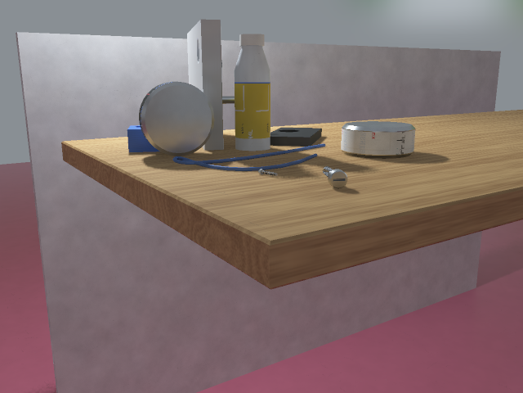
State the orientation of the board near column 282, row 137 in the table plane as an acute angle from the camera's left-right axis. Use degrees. approximately 76 degrees
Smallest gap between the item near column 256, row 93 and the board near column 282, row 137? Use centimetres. approximately 1cm
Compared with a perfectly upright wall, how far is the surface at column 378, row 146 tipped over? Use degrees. approximately 0 degrees
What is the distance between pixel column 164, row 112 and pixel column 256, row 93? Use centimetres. approximately 12cm
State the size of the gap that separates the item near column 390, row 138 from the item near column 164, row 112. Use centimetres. approximately 15cm
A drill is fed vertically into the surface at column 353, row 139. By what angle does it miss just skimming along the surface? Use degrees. approximately 0 degrees
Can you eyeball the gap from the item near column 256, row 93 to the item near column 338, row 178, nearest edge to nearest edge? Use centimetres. approximately 19cm
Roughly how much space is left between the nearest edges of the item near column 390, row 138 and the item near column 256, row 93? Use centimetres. approximately 9cm
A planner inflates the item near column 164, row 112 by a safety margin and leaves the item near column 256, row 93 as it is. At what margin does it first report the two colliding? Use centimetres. approximately 3cm
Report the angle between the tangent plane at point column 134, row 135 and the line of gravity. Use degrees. approximately 0 degrees
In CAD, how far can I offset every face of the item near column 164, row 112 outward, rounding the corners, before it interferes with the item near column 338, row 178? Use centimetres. approximately 19cm
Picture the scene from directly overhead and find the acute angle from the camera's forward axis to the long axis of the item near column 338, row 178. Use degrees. approximately 7 degrees
